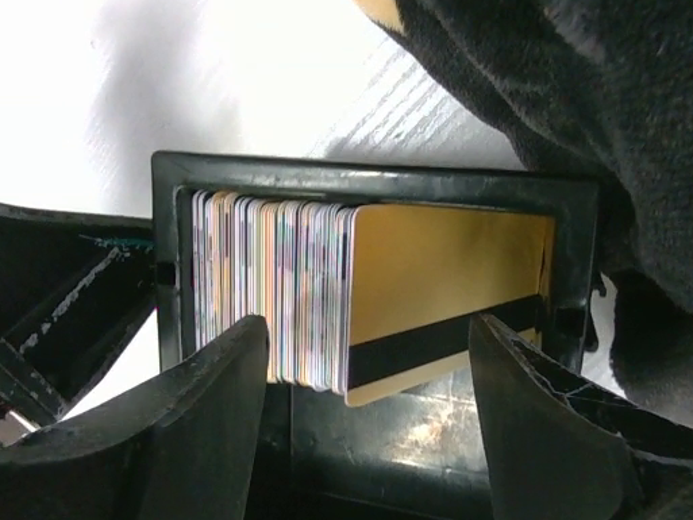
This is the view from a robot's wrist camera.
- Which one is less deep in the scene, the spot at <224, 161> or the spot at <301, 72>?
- The spot at <224, 161>.
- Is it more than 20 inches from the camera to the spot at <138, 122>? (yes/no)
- No.
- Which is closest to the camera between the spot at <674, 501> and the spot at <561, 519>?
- The spot at <674, 501>.
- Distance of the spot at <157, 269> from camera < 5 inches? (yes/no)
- No.
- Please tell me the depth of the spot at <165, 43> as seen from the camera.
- Approximately 9.6 inches.
